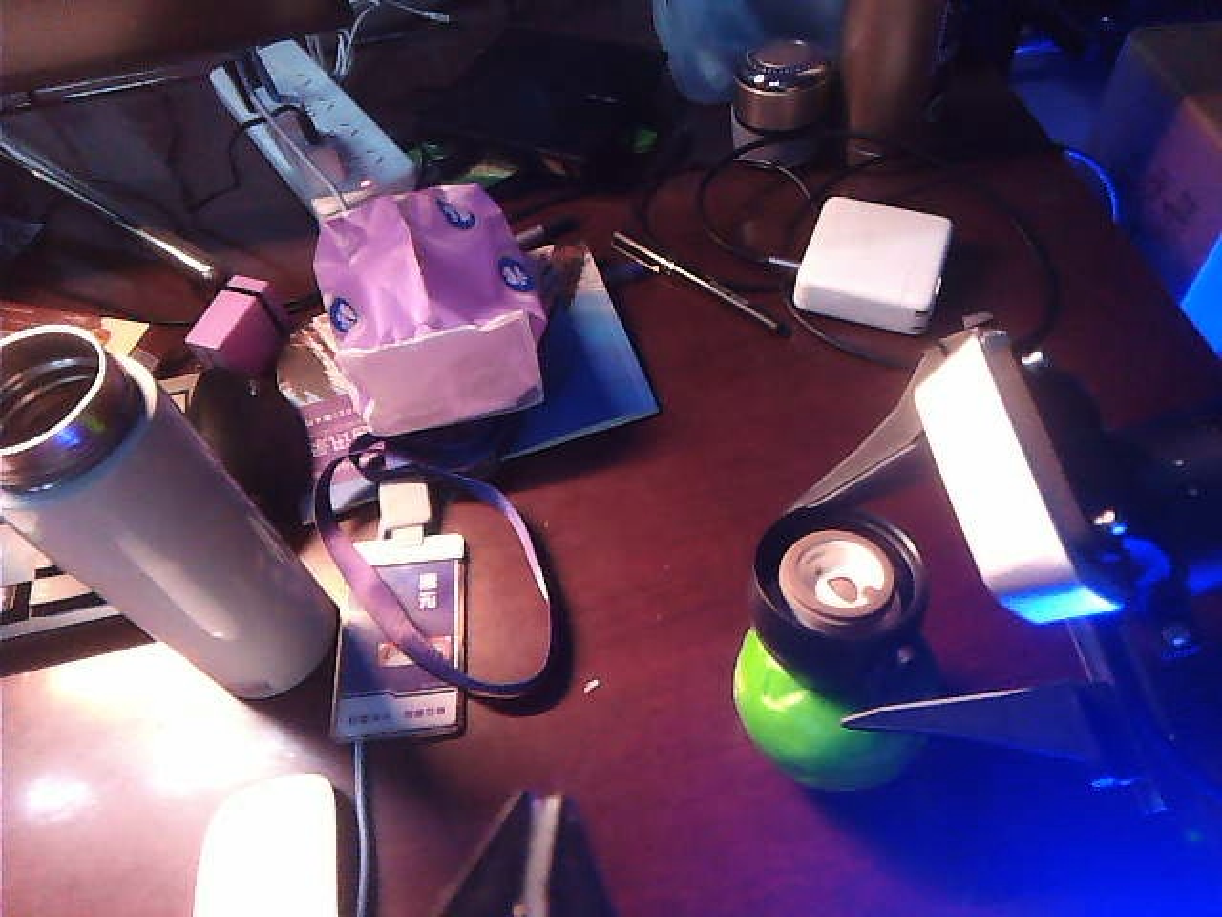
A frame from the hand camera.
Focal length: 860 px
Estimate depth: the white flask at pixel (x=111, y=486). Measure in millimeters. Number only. 288
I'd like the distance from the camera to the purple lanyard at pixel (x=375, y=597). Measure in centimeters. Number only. 43.7
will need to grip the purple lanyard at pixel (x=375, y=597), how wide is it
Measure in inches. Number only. 3.5
